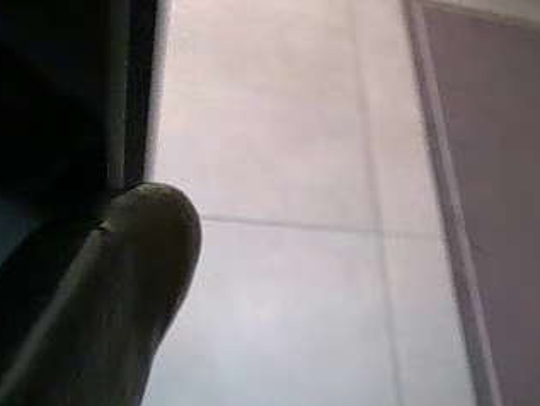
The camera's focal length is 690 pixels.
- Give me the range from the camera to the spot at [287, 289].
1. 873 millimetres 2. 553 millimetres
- 1. 873 millimetres
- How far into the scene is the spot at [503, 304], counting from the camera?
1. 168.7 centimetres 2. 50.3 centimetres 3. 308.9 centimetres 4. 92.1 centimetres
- 4. 92.1 centimetres
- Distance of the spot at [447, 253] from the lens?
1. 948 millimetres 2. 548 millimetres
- 1. 948 millimetres
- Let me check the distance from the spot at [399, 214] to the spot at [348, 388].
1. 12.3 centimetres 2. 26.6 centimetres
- 2. 26.6 centimetres
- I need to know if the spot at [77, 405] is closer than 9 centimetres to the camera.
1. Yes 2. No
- 1. Yes
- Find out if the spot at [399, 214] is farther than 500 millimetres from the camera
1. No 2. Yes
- 2. Yes
